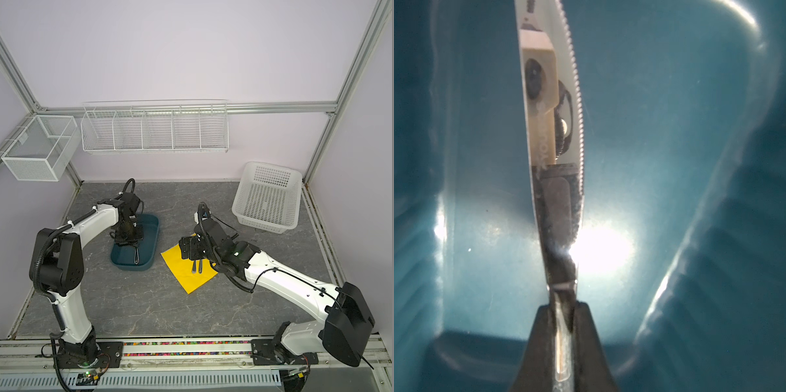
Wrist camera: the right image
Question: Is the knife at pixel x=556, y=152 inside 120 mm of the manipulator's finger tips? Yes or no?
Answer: Yes

